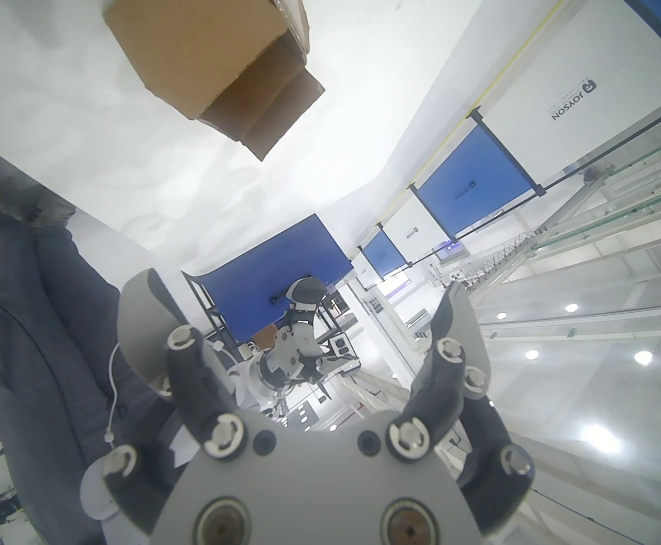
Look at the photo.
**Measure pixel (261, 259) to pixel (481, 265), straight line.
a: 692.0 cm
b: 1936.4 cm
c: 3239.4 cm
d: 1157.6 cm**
a

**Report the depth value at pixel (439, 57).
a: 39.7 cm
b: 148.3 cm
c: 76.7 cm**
a

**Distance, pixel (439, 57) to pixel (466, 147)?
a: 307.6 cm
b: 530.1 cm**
a

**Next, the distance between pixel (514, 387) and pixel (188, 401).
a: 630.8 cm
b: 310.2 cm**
a

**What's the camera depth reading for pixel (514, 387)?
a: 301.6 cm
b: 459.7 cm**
b

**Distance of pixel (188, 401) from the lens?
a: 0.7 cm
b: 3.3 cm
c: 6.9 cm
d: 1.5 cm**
c

